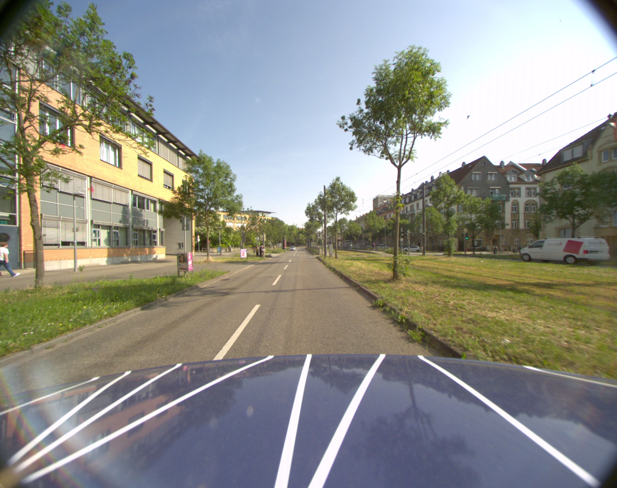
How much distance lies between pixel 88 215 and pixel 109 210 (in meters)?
1.84

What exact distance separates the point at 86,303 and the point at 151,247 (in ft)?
60.9

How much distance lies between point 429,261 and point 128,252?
86.5 ft

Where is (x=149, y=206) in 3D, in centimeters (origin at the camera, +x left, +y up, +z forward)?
(1614, 401, 2184)

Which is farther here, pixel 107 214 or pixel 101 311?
pixel 107 214

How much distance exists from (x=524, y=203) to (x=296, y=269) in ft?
195

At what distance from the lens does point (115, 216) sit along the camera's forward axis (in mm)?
17719

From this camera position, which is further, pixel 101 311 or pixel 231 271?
pixel 231 271

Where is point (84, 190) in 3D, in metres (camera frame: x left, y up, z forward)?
(15.75, 3.91, 15.15)

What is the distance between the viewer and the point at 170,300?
691 cm

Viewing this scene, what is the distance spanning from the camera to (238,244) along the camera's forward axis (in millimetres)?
69116

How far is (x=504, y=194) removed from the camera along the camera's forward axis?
46598 mm

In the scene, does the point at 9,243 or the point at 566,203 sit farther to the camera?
the point at 566,203

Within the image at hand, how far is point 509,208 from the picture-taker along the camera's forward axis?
157 ft

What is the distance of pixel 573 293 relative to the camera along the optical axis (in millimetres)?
6751

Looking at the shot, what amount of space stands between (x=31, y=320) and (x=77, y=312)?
2.42ft

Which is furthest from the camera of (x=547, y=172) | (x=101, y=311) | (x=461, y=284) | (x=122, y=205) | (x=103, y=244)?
(x=547, y=172)

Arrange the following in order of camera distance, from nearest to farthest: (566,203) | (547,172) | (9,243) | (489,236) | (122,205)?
1. (9,243)
2. (122,205)
3. (566,203)
4. (547,172)
5. (489,236)

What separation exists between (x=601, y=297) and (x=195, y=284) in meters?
13.6

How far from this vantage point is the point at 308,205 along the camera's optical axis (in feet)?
102

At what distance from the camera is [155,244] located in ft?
74.6

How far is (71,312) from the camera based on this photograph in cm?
495

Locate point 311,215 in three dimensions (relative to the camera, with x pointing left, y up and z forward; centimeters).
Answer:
(-21, 433, 3020)
